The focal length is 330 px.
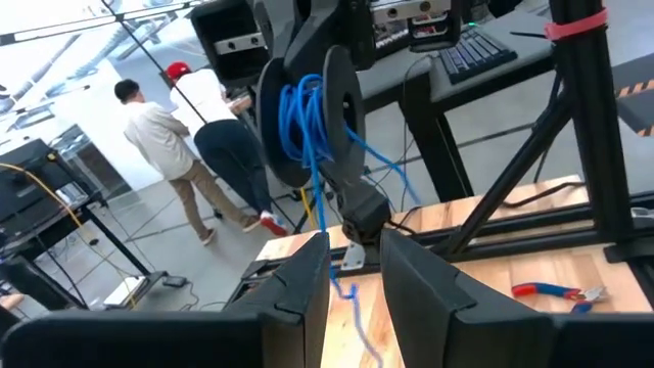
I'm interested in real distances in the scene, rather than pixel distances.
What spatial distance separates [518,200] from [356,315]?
36.7 centimetres

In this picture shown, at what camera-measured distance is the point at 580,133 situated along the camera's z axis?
40.4 centimetres

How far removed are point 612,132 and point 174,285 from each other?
2.98m

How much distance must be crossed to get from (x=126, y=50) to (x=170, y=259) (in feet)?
9.56

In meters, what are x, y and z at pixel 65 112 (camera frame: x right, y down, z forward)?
(-3.263, -0.917, 4.047)

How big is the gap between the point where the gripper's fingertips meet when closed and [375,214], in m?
0.49

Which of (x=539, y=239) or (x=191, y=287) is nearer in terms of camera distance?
(x=539, y=239)

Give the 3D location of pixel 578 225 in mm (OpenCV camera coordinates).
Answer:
(386, 59, 507)

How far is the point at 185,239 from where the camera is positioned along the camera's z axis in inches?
139.76

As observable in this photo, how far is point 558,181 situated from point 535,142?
248mm

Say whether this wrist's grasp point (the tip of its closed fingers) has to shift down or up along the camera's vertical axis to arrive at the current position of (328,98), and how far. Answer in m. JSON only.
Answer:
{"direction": "up", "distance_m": 0.058}

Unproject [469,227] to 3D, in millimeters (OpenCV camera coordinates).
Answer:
(225, 65, 529)

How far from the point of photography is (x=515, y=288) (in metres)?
0.47

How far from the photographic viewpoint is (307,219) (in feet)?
8.67

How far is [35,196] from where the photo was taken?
221.2cm

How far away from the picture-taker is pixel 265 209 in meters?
2.67

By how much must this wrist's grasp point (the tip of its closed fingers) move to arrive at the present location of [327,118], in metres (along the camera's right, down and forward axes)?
(-0.011, -0.050, 0.037)

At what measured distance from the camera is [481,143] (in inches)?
89.70

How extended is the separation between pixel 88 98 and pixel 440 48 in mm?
5125

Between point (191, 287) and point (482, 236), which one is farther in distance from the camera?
point (191, 287)

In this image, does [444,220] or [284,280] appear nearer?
[284,280]

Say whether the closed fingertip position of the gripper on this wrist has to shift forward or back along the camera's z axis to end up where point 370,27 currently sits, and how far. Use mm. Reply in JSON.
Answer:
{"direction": "forward", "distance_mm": 100}

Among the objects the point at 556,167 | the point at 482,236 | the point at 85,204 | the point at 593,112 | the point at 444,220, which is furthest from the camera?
the point at 85,204

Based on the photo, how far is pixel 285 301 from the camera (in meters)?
0.06

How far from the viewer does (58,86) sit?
396.6 cm

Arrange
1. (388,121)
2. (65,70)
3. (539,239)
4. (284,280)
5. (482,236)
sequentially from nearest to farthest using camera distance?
1. (284,280)
2. (539,239)
3. (482,236)
4. (388,121)
5. (65,70)

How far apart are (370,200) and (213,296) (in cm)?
212.4
